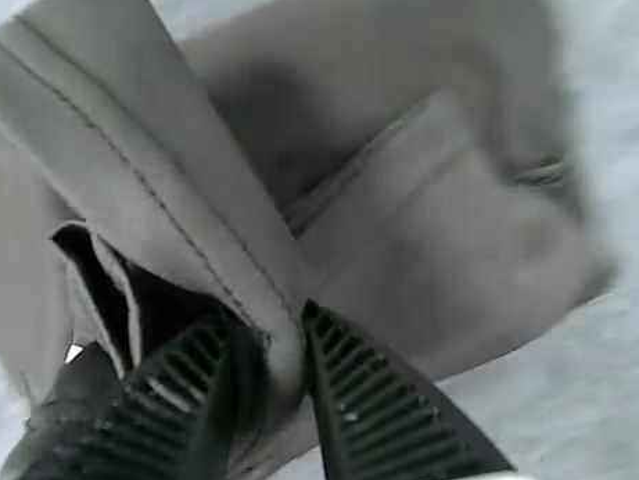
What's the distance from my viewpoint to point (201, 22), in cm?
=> 19.9 cm.
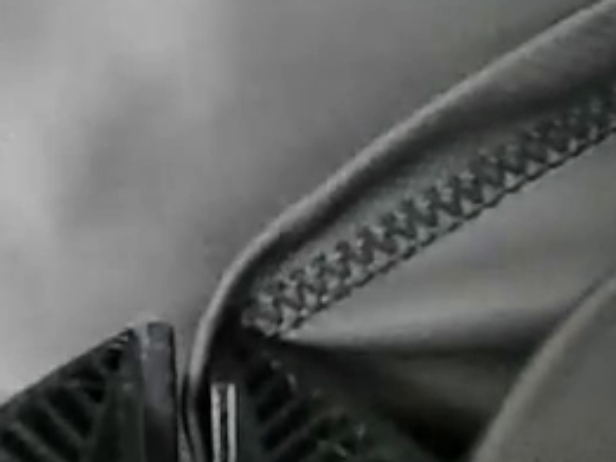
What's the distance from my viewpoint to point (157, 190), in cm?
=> 14.6 cm.
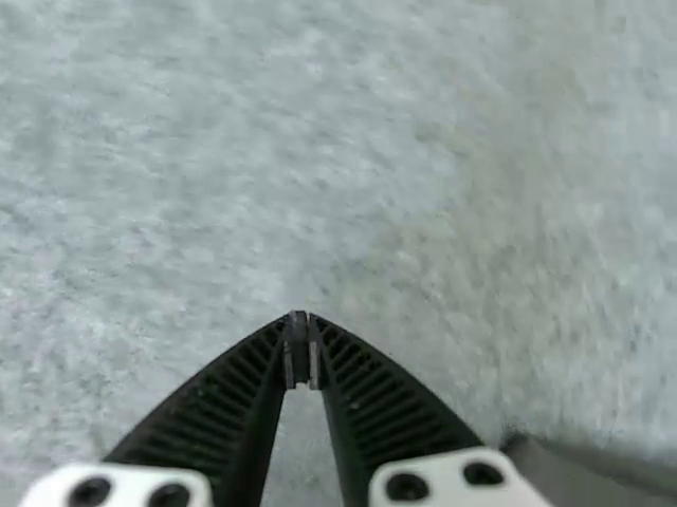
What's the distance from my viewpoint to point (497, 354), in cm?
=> 15.8 cm.
